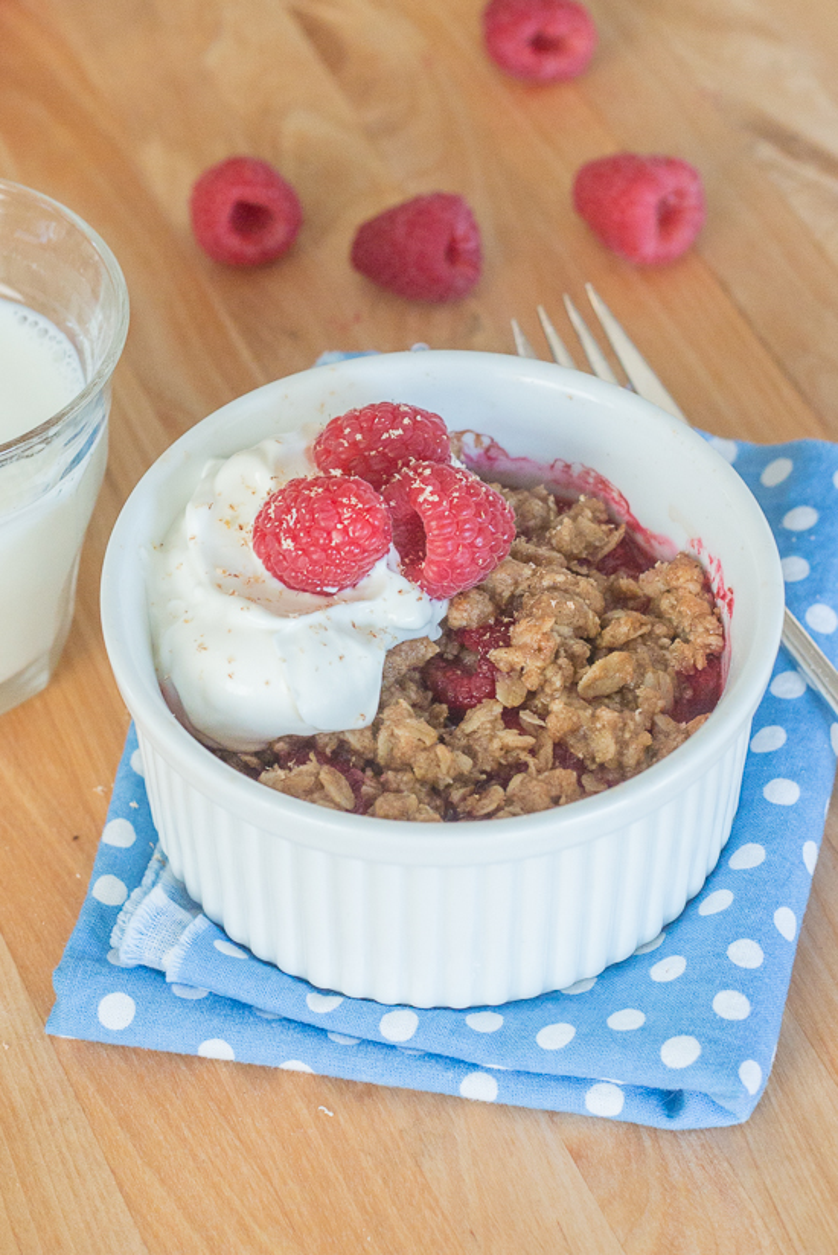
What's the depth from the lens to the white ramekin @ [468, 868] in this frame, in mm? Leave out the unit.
311
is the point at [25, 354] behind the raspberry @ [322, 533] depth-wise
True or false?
True.
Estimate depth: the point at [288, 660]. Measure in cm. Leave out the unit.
32.9
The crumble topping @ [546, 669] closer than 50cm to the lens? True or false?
True.
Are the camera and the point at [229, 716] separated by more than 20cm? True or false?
True.
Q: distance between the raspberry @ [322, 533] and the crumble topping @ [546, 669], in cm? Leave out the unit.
4.2
